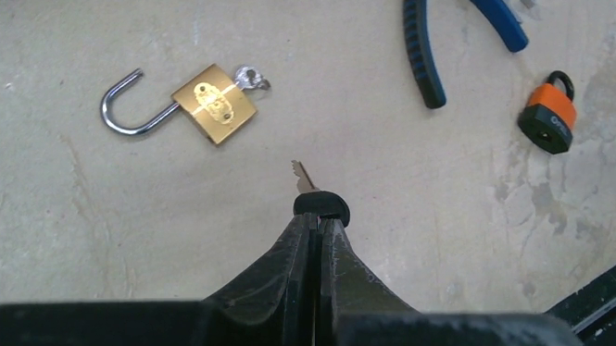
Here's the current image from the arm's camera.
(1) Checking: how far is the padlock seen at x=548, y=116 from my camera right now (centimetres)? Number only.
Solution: 31.2
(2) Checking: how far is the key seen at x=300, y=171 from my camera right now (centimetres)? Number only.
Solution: 24.9
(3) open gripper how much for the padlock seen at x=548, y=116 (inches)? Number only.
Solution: 1.7
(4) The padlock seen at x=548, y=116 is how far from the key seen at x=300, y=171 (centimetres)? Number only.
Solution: 20.4
